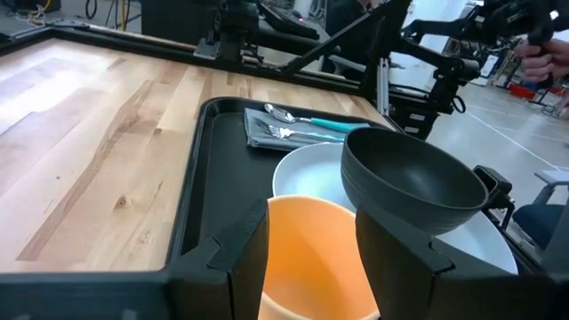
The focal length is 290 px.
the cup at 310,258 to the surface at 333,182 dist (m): 0.16
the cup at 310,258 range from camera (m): 0.22
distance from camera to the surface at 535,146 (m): 3.61
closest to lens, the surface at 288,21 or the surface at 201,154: surface at 201,154
